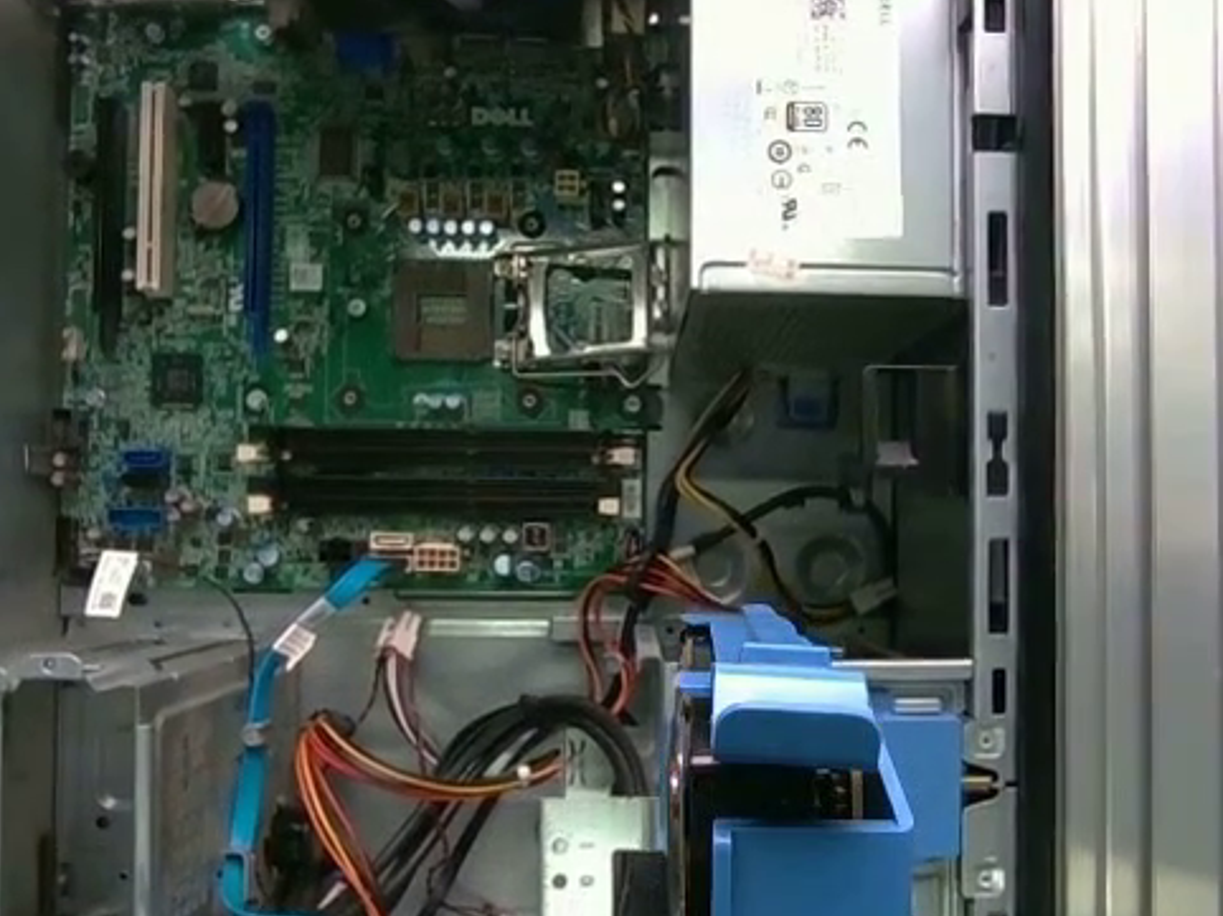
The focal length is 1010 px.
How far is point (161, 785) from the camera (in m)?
0.299
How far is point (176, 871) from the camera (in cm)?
30.9
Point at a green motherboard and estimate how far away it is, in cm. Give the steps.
Position in the image: (305, 392)
Endpoints: (68, 294), (633, 313)
Size in pixels = sqrt((633 - 68)^2 + (313 - 294)^2) = 565 px
Real size ≈ 23.8 cm
Depth = focal length * real size / size in pixels = 1010 * 23.8 / 565 = 42.5 cm
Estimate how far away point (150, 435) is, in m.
0.418
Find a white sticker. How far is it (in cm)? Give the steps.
Position in the image: (107, 595)
Endpoints: (100, 616), (122, 551)
Size in pixels = sqrt((122 - 100)^2 + (616 - 551)^2) = 69 px
Real size ≈ 2.4 cm
Depth = focal length * real size / size in pixels = 1010 * 2.4 / 69 = 35.1 cm
